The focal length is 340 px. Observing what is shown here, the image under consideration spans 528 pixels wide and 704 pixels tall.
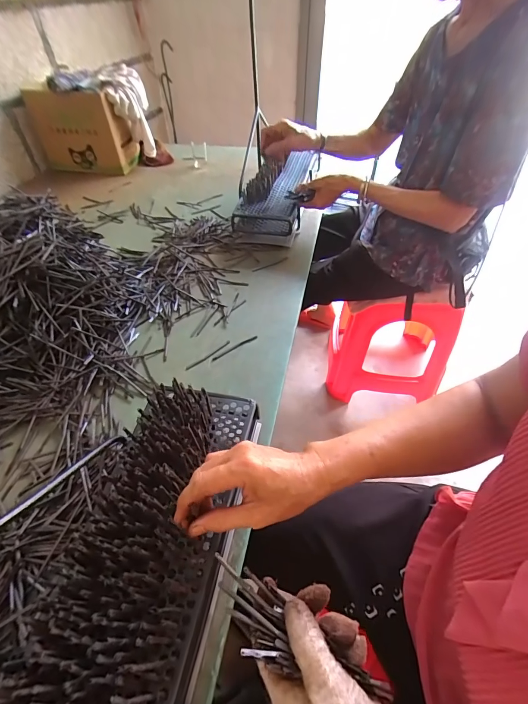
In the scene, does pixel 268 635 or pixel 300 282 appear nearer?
pixel 268 635

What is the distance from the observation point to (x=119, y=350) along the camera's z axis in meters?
0.622

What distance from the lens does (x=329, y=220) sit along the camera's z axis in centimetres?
114.9

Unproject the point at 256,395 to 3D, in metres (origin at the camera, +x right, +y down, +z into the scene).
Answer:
(-0.012, 0.072, 0.555)

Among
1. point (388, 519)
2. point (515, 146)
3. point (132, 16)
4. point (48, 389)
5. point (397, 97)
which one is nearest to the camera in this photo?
point (388, 519)

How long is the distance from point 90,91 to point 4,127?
348mm

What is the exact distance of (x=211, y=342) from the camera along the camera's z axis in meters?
0.640

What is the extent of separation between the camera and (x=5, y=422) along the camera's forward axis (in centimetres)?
52.1

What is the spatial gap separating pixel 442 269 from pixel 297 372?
66.5 centimetres

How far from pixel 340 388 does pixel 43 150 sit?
1415 mm

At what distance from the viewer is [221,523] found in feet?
0.945

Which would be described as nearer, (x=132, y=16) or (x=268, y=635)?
(x=268, y=635)

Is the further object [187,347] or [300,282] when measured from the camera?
[300,282]

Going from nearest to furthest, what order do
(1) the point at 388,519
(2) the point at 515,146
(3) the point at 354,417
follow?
(1) the point at 388,519, (2) the point at 515,146, (3) the point at 354,417

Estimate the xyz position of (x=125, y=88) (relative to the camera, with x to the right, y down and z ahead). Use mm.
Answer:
(-461, -878, 1142)

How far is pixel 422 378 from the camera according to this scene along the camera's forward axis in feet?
3.858

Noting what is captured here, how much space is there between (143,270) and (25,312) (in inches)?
11.08

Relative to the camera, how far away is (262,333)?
658mm

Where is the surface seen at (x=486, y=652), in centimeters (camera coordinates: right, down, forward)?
(14.3, 19.3, 21.7)

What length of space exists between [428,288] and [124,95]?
1.163 m

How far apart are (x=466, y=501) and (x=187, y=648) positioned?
0.318 meters

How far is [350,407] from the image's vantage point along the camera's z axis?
1251 millimetres

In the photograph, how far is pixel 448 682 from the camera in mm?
290
